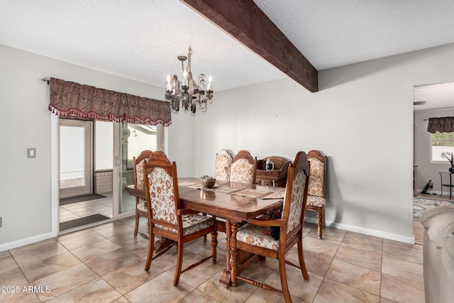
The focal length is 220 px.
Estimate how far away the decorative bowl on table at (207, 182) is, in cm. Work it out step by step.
Edges: (201, 181), (215, 181)
Real span ≈ 17.0 cm
Span in the image = 215 - 201 = 14 px
Distance from the camera = focal length * real span / span in the image = 220 * 17.0 / 14 = 267.1 cm
